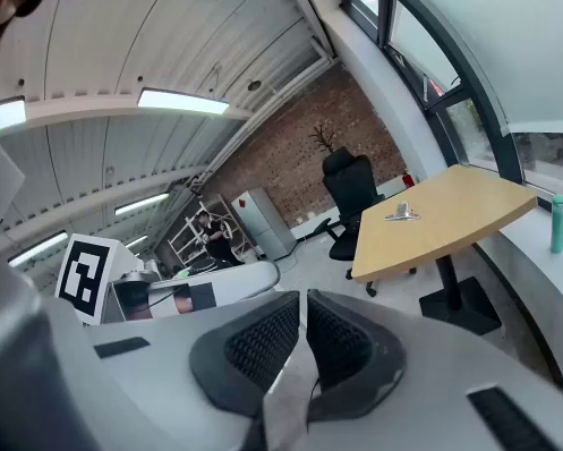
### For this image, is pixel <271, 152> less than 7 meters away from the camera?
(A) Yes
(B) No
(A) Yes

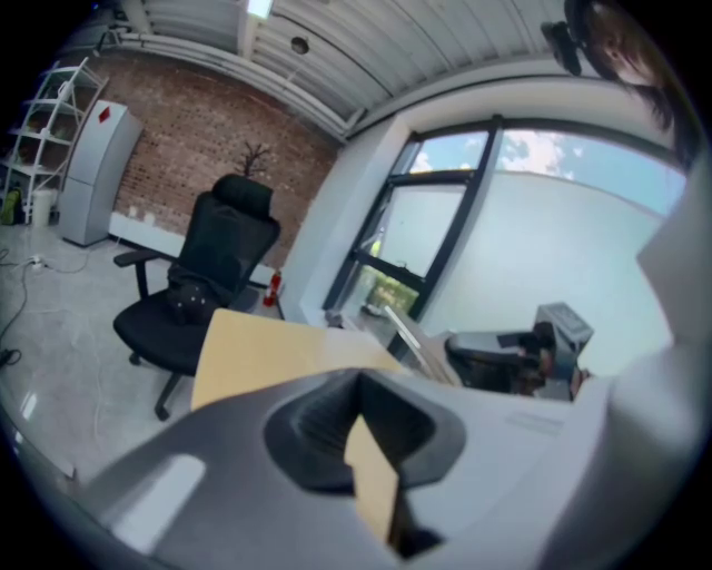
### For this image, is pixel <343, 307> less than 4.4 meters away from the camera?
(A) No
(B) Yes
(B) Yes

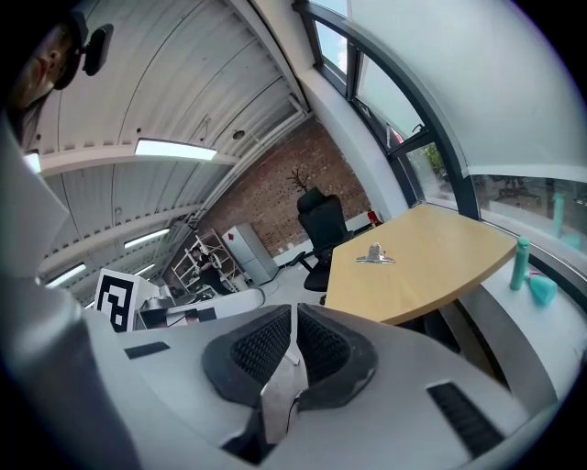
### For this image, is pixel <278, 213> less than 6 meters away from the camera?
(A) No
(B) Yes
(B) Yes

